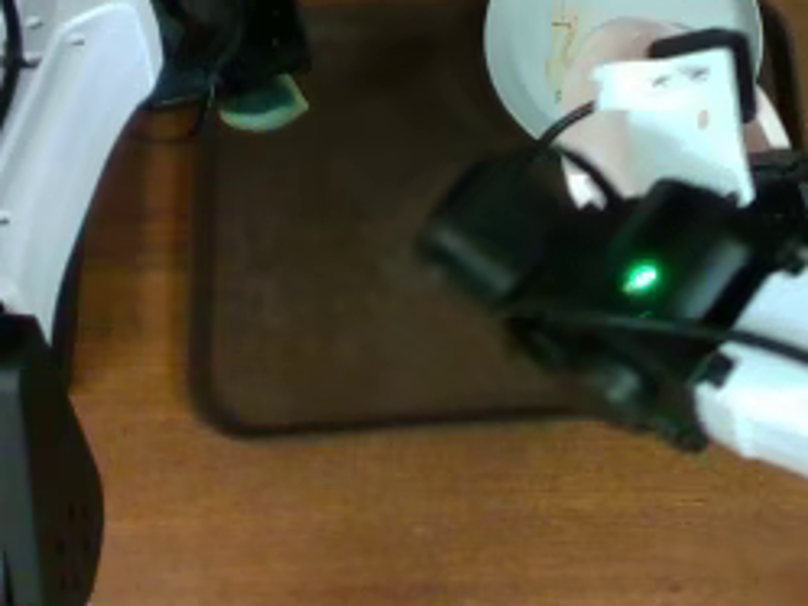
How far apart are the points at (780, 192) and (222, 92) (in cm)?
32.3
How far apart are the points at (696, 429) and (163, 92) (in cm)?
39.7
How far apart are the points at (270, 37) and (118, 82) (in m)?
0.208
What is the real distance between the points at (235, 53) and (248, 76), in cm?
2.2
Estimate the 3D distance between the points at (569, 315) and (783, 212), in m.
0.161
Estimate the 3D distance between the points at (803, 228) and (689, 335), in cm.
16.1
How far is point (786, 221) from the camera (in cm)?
64.0
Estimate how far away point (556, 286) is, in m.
0.565
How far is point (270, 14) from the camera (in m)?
0.792
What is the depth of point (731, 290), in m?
0.498
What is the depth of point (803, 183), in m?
0.628
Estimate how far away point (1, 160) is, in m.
0.519
